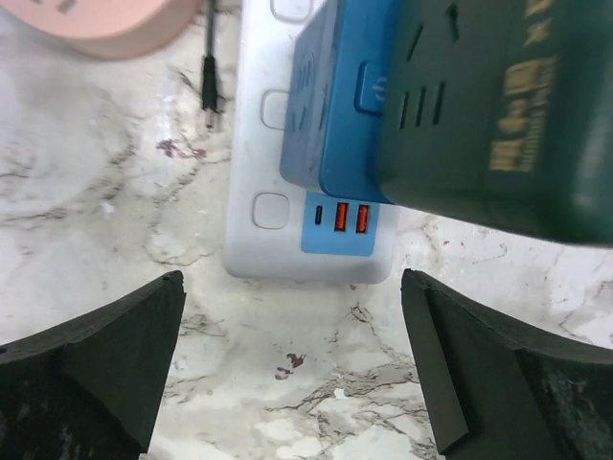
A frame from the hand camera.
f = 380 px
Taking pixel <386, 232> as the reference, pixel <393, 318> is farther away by 4 cm.
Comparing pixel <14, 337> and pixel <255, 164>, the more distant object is pixel <14, 337>.
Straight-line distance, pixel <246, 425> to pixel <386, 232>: 14 cm.
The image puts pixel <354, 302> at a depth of 21 cm.
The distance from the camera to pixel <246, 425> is 22 cm.
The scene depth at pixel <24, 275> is 20 cm.
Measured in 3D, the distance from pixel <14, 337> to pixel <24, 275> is 4 cm.
